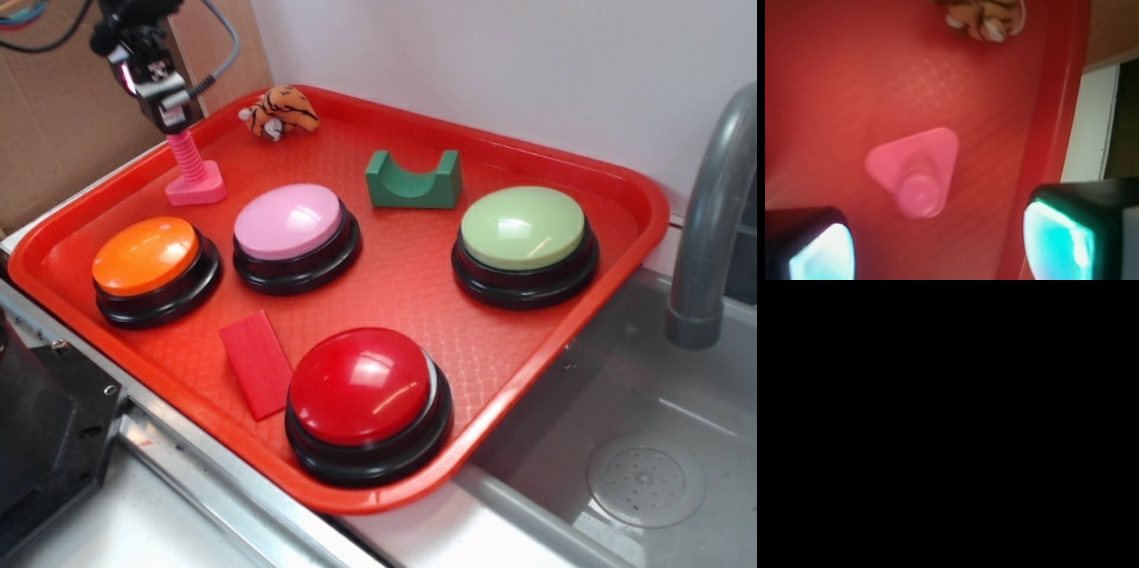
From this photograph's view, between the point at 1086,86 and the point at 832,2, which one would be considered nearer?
the point at 832,2

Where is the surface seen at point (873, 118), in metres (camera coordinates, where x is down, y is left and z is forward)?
(-0.012, 0.045, 0.131)

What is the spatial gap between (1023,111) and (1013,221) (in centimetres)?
6.8

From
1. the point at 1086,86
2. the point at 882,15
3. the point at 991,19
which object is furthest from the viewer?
the point at 1086,86

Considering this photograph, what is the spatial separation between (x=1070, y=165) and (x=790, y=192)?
0.567 ft

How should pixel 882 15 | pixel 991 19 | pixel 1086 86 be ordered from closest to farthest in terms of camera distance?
pixel 991 19
pixel 882 15
pixel 1086 86

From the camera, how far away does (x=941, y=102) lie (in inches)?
5.38

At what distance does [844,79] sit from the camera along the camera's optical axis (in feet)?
0.419

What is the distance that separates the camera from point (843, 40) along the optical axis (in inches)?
5.01

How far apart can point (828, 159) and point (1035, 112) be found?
0.411 ft

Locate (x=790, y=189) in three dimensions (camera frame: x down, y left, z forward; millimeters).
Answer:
(28, 92, 125)

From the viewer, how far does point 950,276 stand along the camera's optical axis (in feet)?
0.464

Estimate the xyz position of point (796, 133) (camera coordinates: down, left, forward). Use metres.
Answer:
(-0.003, 0.087, 0.124)

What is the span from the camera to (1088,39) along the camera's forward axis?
13.6 centimetres

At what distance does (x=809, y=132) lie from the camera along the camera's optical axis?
0.126 meters

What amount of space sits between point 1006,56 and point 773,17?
0.455 ft

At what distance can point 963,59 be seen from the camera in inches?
5.44

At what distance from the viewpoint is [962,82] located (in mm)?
138

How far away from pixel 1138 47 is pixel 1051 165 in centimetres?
7.5

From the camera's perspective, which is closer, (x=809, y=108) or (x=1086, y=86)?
(x=809, y=108)

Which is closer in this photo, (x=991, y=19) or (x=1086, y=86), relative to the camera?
(x=991, y=19)

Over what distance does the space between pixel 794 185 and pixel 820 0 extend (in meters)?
0.108

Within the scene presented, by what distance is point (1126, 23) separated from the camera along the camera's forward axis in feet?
0.379
